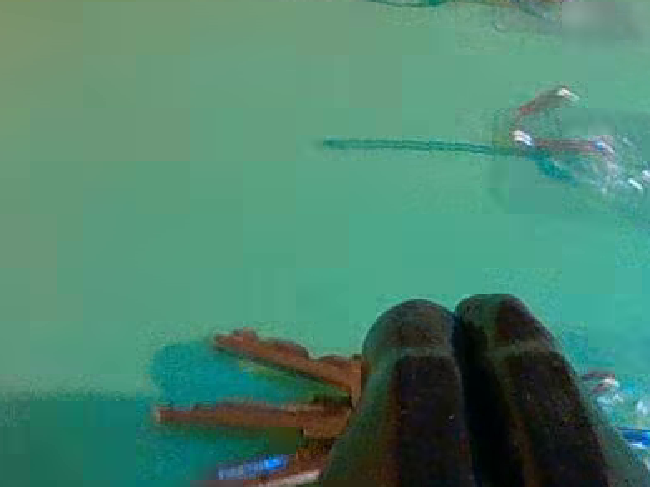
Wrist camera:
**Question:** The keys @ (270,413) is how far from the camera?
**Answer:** 11.9 cm.

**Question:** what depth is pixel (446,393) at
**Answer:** 6.9 cm.

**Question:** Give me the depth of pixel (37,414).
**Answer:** 12.6 cm.

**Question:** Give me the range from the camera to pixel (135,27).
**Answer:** 24.9 cm.

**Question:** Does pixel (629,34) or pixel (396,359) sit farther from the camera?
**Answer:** Pixel (629,34).

